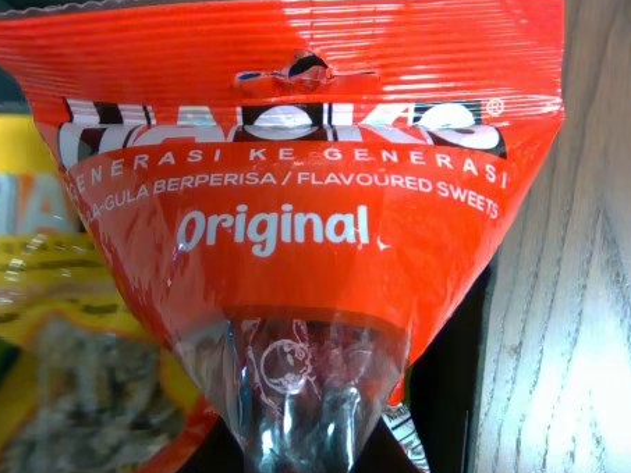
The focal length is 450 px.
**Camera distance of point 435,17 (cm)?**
About 8.5 cm.

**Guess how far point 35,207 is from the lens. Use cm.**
About 14.5 cm.

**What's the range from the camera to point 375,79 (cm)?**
About 8.9 cm.

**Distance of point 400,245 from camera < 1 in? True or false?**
False.

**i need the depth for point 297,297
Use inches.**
About 2.7 in.

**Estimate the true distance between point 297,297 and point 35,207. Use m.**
About 0.119 m.

